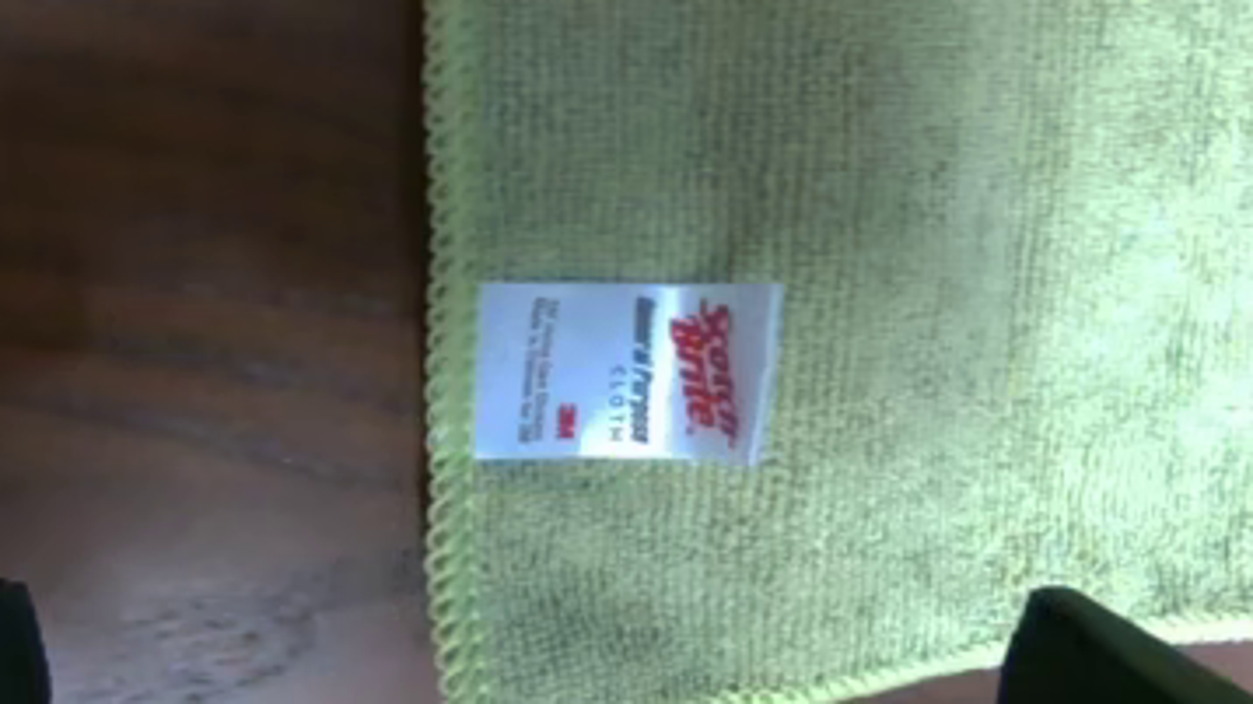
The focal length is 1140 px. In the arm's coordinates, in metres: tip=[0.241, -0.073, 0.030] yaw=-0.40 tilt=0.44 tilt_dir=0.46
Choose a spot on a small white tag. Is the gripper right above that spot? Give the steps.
Small white tag: at (624, 369)
Going straight down, the gripper lands at: (420, 508)
Error right in the image: about 0.026 m
Error up in the image: about 0.013 m
Image right, in the arm's axes = (cos(yaw), sin(yaw)) = (cos(-0.40), sin(-0.40)) = (0.921, -0.389)
Image up, in the arm's axes = (-sin(yaw), cos(yaw)) = (0.389, 0.921)
Move = error right * image right + error up * image up = 0.026 * (0.921, -0.389) + 0.013 * (0.389, 0.921) = (0.029, 0.002) m
New position = tip + move = (0.241, -0.073) + (0.029, 0.002) = (0.270, -0.071) m
Distance to move = sqrt(0.029^2 + 0.002^2) = 0.029 m
Lined up (within 0.02 m)? 0.029 >= 0.02, so no
